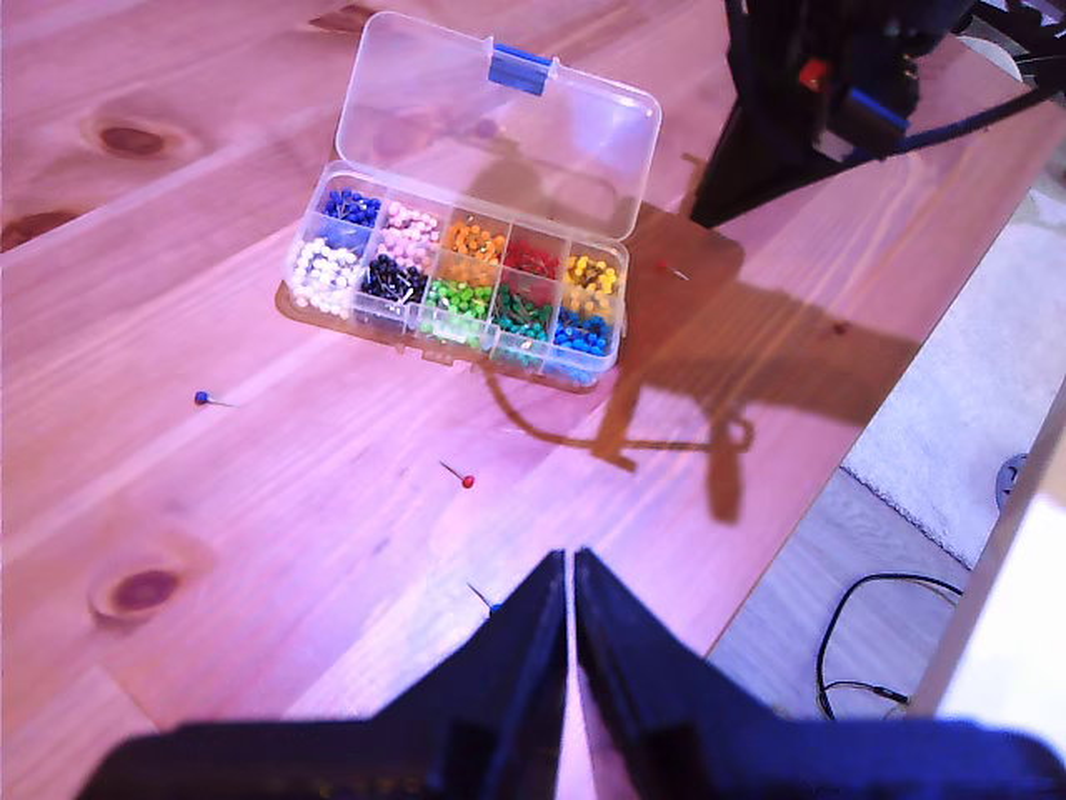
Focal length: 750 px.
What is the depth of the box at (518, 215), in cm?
31.2
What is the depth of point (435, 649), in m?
0.232
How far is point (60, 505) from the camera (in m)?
0.226
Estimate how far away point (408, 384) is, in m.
0.276
